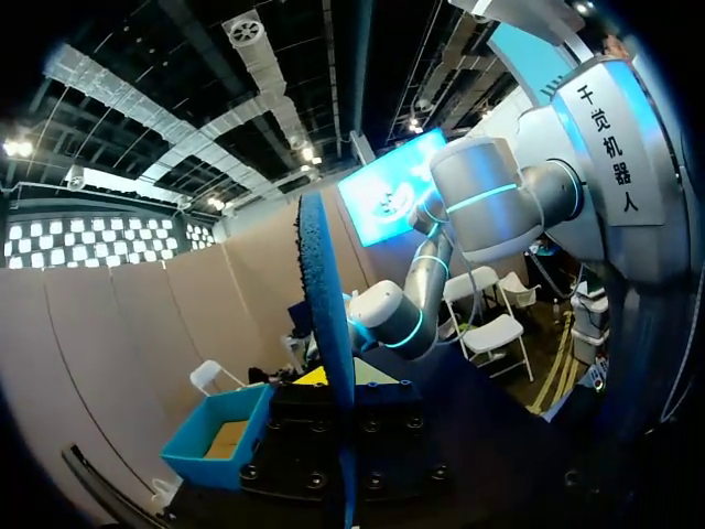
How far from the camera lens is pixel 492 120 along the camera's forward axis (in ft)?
7.047

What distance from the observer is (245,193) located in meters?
6.231

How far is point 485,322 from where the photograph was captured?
1.896 metres

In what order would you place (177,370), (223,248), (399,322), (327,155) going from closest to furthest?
1. (399,322)
2. (177,370)
3. (223,248)
4. (327,155)

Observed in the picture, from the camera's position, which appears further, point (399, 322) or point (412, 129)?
point (412, 129)

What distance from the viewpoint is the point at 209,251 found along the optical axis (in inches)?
93.29

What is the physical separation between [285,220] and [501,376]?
2428 mm

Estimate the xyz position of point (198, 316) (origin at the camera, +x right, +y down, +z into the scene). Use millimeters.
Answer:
(-1638, 507, 2103)

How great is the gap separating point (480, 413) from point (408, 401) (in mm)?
527

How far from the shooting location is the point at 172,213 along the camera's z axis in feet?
17.874

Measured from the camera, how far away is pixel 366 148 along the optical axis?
5.353 metres

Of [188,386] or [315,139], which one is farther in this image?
[315,139]

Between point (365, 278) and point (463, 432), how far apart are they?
1.929 m

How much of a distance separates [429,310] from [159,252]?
22.798 ft

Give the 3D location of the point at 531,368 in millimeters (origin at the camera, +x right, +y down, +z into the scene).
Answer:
(1299, 707, 1181)

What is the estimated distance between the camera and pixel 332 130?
17.484 feet

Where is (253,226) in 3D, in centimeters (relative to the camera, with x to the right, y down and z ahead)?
(-107.5, -48.5, 241.5)

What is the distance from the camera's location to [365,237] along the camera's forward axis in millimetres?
2030

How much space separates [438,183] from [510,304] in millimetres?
1827

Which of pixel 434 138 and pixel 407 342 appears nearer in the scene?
pixel 407 342

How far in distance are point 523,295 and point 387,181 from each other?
1414mm

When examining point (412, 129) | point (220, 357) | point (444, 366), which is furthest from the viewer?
point (412, 129)

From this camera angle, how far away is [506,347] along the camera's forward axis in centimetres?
152.3
